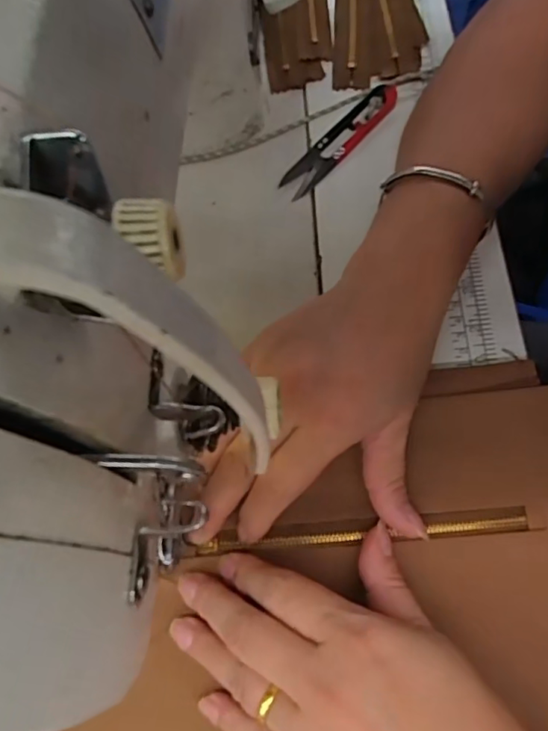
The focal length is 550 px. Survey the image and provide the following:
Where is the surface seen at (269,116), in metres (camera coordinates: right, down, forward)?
(-0.002, -0.171, 0.388)

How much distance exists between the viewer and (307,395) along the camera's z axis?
238 mm

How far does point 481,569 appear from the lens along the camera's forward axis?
0.842 ft

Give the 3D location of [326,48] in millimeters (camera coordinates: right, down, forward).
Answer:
(40, -230, 407)

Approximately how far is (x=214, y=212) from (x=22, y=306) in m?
0.278

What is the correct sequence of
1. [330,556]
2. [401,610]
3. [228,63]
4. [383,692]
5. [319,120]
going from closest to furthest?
[383,692]
[401,610]
[330,556]
[228,63]
[319,120]

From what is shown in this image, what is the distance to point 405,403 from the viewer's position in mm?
257

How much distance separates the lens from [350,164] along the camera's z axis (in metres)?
0.361

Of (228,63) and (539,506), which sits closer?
(539,506)

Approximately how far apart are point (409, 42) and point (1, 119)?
1.227ft

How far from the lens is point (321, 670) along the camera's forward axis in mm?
207

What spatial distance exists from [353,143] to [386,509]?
0.242m

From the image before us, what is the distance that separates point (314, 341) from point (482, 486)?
0.381 feet

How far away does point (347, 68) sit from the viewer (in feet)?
1.297

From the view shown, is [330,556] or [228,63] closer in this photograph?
[330,556]

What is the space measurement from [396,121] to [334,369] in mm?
218

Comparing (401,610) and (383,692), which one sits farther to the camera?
(401,610)

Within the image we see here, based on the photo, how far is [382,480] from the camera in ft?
0.860

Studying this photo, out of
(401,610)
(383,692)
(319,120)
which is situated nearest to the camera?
(383,692)

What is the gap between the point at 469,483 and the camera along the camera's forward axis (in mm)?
273

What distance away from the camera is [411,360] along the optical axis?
258mm

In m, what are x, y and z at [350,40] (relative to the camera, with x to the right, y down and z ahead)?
(0.058, -0.239, 0.411)

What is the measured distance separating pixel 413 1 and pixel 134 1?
350 millimetres
